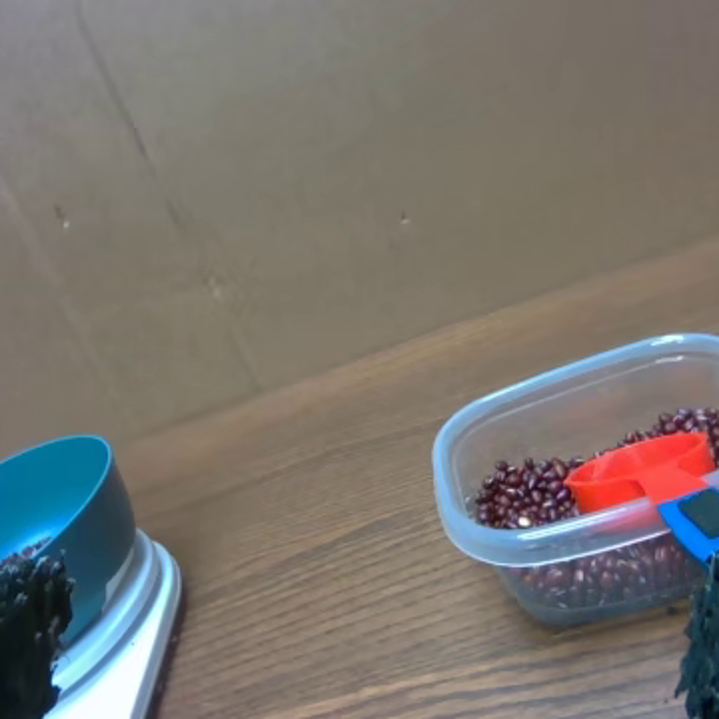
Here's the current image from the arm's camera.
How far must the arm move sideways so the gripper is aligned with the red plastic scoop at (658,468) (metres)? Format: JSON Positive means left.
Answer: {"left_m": -0.112}
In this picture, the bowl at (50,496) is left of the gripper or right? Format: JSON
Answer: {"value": "left"}
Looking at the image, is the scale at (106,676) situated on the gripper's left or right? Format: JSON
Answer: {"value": "left"}
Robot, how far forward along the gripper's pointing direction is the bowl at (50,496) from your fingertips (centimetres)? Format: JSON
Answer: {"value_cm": 28.8}
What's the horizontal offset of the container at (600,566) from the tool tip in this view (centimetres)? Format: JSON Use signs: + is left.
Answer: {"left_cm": -8.5}
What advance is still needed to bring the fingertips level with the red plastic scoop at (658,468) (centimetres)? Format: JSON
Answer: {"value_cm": 15.3}
